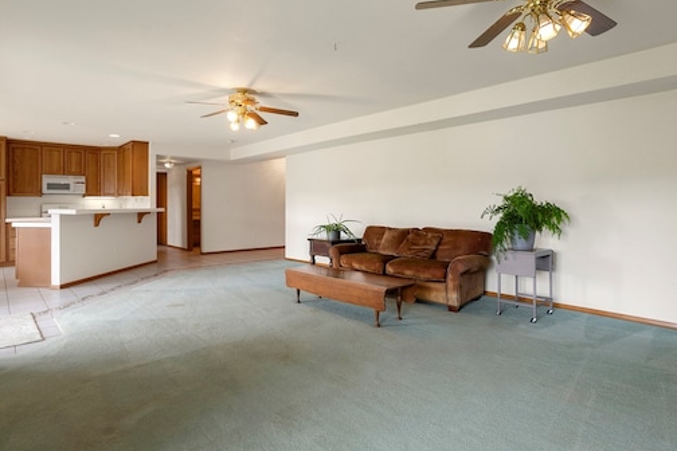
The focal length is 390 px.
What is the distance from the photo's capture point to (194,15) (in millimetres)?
2603

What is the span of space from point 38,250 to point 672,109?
775cm

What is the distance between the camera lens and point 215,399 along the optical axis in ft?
7.99

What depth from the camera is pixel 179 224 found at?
10.4m

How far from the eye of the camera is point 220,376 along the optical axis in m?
2.75

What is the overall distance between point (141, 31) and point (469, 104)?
3473 mm

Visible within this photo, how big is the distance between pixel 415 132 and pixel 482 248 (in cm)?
201

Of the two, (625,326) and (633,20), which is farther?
(625,326)

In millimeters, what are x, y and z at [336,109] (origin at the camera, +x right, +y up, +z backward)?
(-29, 1606, -5319)

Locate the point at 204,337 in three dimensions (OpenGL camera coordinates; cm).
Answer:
(-119, -99, -352)

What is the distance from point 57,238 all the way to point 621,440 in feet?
20.7

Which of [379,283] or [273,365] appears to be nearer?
[273,365]

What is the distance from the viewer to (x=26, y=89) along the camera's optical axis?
4239 millimetres

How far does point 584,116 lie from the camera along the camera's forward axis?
4254mm

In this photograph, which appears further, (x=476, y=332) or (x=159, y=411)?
(x=476, y=332)

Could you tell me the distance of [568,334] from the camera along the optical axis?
3636mm

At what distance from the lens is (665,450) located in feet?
6.49

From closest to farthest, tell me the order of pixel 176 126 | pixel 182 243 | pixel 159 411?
pixel 159 411 → pixel 176 126 → pixel 182 243

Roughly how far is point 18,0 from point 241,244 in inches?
301

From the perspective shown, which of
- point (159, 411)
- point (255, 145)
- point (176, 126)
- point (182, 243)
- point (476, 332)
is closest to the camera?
point (159, 411)

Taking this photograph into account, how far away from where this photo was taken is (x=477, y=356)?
3.12m

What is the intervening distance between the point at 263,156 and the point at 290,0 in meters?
5.89

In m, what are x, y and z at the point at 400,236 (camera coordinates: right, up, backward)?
(0.89, -0.15, -5.63)
